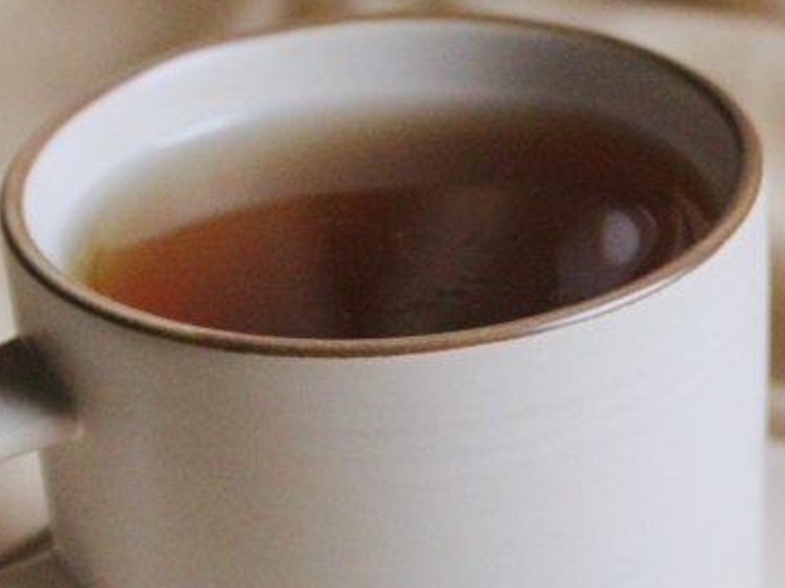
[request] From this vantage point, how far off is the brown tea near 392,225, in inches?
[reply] 17.9 in
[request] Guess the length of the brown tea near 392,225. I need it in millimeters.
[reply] 69 mm
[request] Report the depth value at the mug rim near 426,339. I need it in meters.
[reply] 0.411 m
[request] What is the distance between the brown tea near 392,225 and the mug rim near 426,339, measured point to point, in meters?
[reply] 0.047 m
